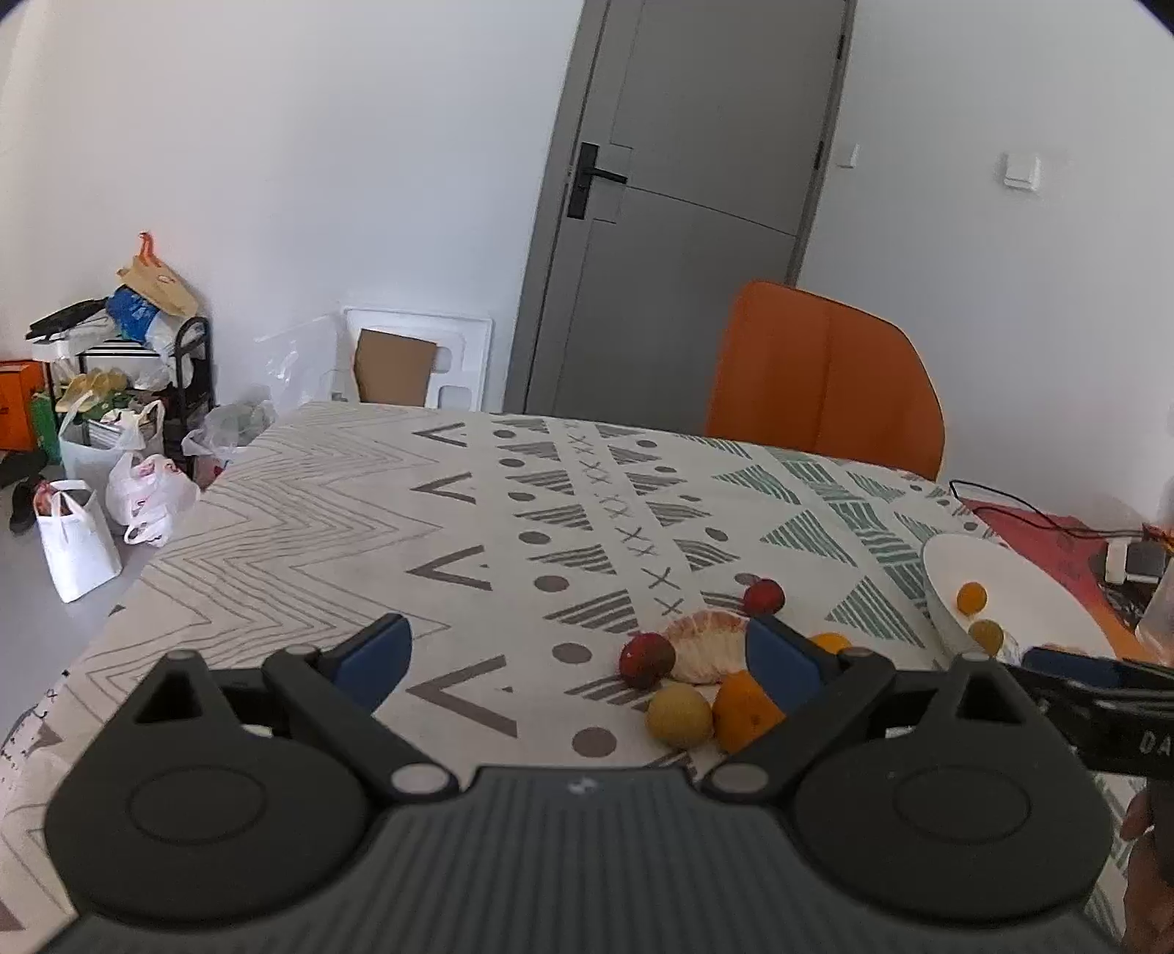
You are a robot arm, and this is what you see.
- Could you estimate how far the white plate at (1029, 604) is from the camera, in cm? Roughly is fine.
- ~33cm
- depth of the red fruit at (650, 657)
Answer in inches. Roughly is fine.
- ~9in
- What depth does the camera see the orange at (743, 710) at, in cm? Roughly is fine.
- ~20cm
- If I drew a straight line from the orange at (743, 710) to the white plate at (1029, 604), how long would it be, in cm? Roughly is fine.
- ~33cm
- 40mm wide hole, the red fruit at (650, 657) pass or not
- yep
